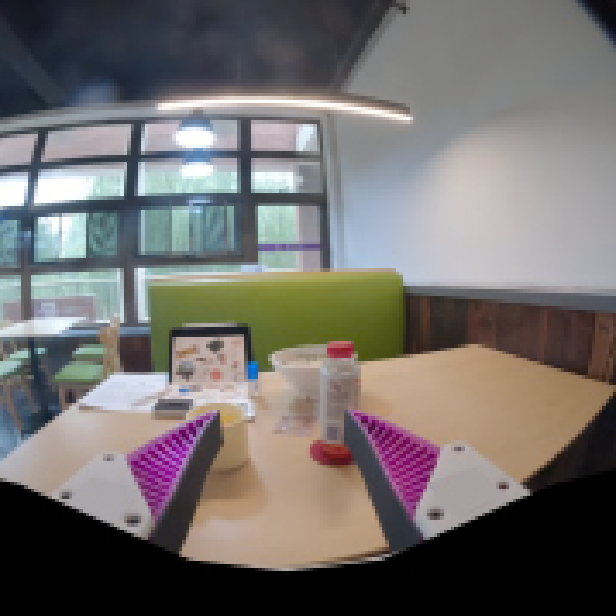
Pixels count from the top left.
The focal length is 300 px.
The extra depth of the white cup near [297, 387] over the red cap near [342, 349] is 8 inches.
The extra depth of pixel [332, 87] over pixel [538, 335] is 72 inches.
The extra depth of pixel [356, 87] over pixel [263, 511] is 76 inches.
